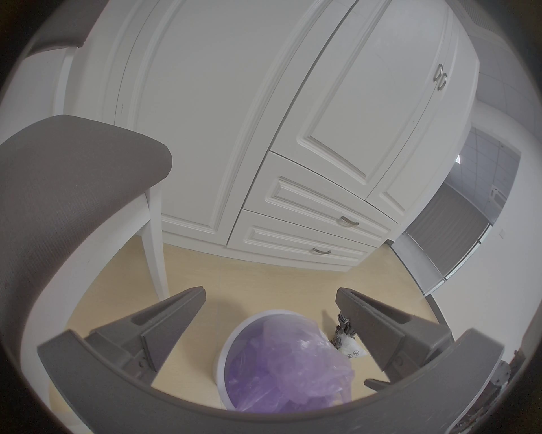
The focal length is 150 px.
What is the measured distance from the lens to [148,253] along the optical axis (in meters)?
0.204

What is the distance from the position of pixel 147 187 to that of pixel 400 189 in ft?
2.496

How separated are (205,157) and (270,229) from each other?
0.981 feet

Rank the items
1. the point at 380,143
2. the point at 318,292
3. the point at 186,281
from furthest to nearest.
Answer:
the point at 318,292 > the point at 186,281 > the point at 380,143

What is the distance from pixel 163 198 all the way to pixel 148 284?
0.274m

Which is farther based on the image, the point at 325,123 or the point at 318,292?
the point at 318,292

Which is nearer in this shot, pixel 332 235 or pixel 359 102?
pixel 359 102

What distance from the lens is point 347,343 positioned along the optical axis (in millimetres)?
410

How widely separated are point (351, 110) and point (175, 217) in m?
0.586

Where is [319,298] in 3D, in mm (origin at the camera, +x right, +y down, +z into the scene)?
(227, 380, 615)

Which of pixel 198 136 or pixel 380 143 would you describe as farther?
pixel 380 143

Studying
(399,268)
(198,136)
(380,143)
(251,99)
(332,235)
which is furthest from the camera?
(399,268)

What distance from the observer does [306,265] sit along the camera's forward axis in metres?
0.711

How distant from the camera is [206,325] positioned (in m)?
0.352

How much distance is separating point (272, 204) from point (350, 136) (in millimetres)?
294

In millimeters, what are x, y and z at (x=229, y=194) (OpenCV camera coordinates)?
(-115, -64, 395)

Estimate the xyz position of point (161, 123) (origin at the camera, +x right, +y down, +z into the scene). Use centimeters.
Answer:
(-24.5, -21.2, 24.6)

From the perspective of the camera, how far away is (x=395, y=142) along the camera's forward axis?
0.350 meters

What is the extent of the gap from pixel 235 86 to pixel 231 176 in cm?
21.0

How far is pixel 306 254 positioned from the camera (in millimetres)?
633

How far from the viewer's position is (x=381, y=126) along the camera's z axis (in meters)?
0.316

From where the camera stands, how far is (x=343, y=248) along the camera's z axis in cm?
65.9

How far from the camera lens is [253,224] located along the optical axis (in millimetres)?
474
